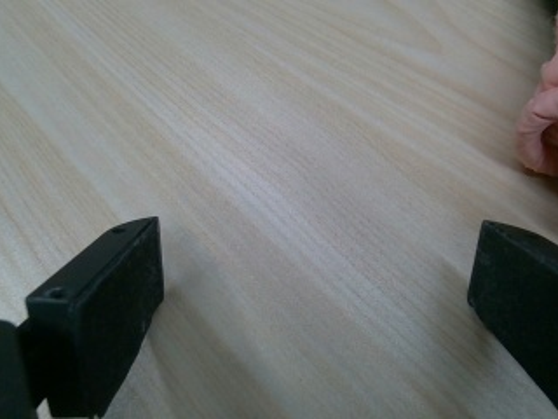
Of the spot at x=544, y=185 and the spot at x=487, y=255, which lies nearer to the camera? The spot at x=487, y=255
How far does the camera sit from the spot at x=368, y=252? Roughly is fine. ~11 cm
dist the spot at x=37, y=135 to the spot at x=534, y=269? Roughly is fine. ~15 cm
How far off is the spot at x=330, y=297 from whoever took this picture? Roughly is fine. ~10 cm
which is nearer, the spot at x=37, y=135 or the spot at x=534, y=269 The spot at x=534, y=269
